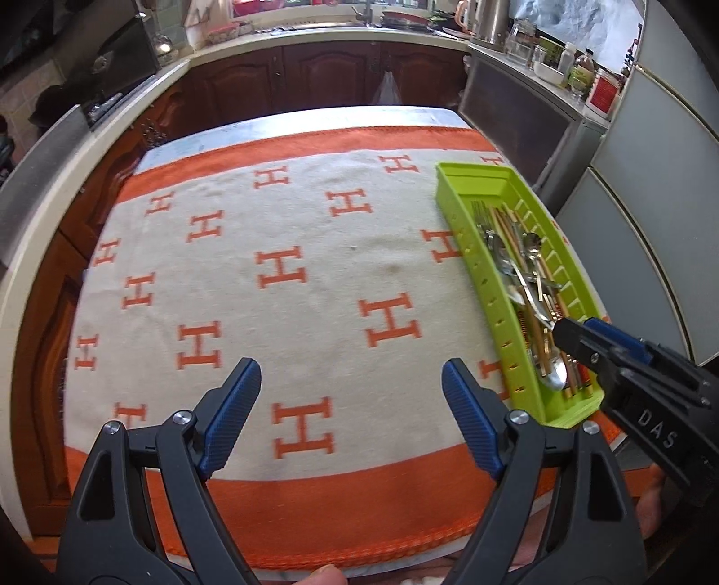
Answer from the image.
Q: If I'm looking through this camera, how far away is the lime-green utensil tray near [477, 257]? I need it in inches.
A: Roughly 9.4 in from the viewpoint.
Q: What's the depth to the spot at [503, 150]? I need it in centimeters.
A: Roughly 76.9 cm.
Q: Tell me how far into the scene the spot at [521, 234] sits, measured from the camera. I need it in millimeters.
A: That's 282 mm.
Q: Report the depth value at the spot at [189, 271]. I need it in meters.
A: Approximately 0.260 m.
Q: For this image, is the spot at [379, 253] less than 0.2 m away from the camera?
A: No
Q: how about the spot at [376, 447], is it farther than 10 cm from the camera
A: Yes
